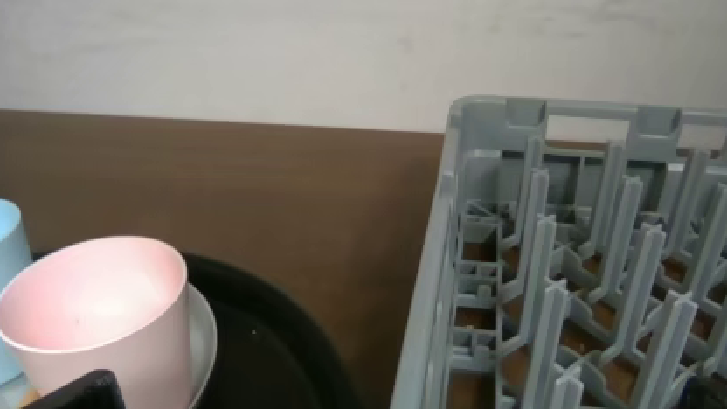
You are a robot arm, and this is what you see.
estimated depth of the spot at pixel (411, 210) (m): 0.483
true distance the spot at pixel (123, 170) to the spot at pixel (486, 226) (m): 0.355
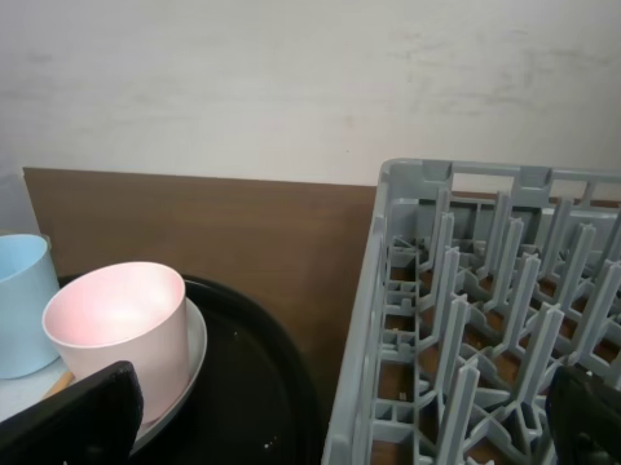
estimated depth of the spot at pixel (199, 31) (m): 0.563
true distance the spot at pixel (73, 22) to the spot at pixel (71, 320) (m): 0.509
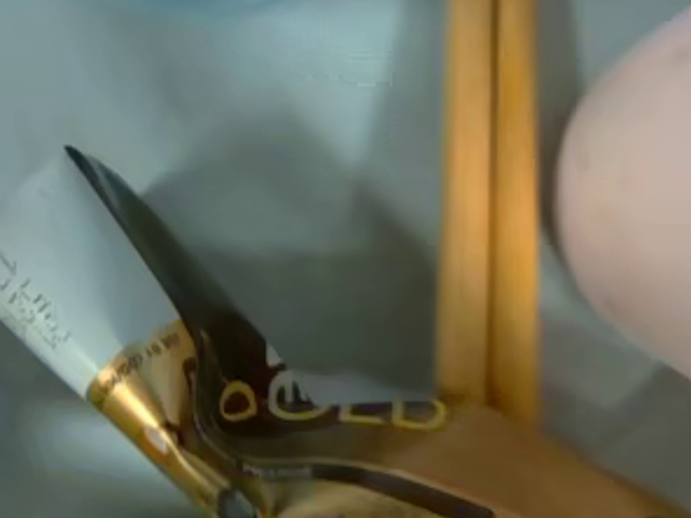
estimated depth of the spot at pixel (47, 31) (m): 0.121
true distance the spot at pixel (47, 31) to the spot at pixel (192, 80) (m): 0.022
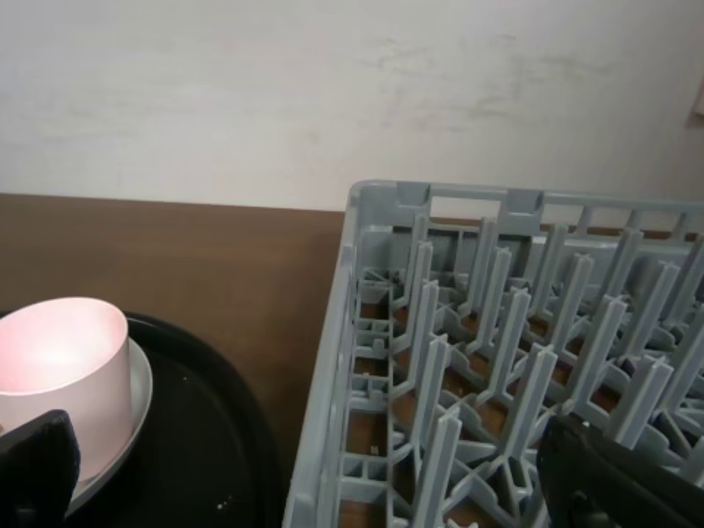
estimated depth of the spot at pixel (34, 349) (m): 0.251
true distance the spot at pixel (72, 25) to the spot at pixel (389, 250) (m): 0.458
